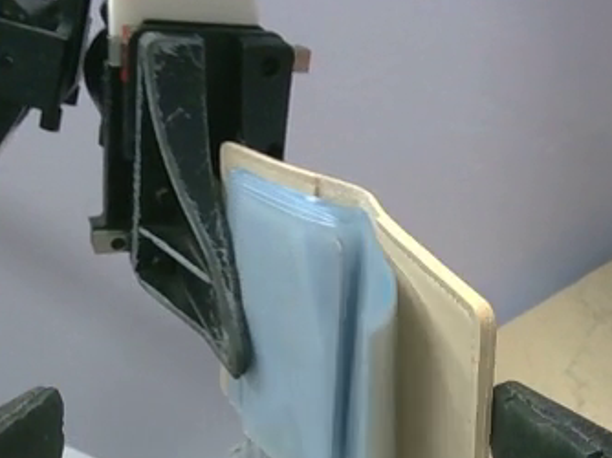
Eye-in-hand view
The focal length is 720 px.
Input: Find any blue sleeves and give the pixel. If it isn't there, say 'absent'.
Output: 303,347
Input: Locate the card holder with one point. If it isn't there, say 'absent'.
Output: 440,402
